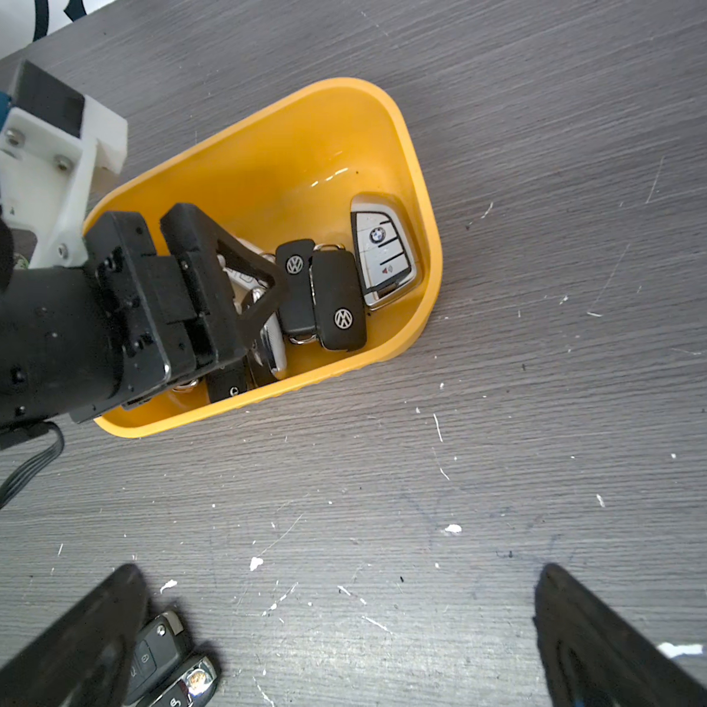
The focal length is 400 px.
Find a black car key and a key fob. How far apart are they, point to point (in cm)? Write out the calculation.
Black car key: pixel (294, 313), depth ≈ 26.3 cm
Key fob: pixel (338, 300), depth ≈ 25.4 cm
Difference across the image ≈ 3.0 cm
Depth difference = 26.3 − 25.4 = 0.9 cm
Total distance = √(difference across the image² + depth difference²) = √(3.0² + 0.9²) = 3.1 cm
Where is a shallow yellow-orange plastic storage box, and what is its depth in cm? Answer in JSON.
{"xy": [275, 178], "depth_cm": 28.8}
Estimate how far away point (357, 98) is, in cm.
23.2
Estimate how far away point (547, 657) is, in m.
0.089
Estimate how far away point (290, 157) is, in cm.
27.4
